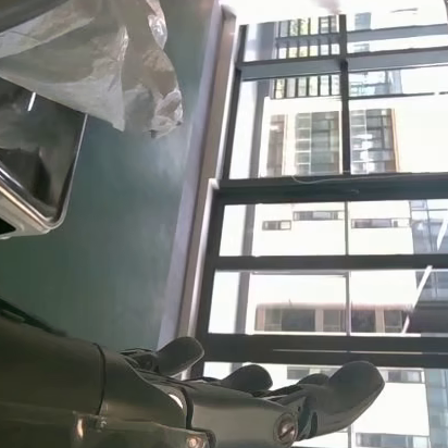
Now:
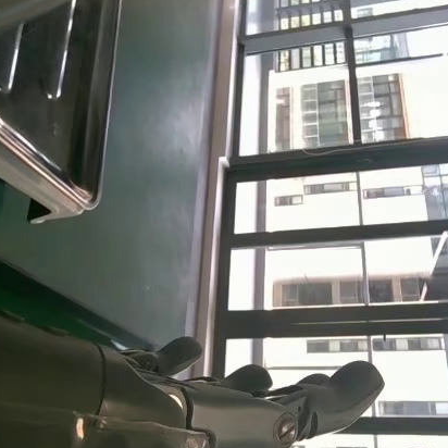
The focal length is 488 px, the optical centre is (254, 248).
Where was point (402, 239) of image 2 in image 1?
[387, 271]
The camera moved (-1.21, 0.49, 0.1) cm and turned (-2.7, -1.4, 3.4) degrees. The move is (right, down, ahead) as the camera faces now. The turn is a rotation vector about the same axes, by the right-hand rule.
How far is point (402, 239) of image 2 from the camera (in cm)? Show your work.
In image 1: (387, 271)
Lens distortion: small
With the camera's turn undone = (387, 271) rotated by (2.7, 1.4, -3.4) degrees = (400, 240)
Shift in x = 400 - 402 = -2 px, too small to triangulate
Estimated depth ≈ 191.2 cm
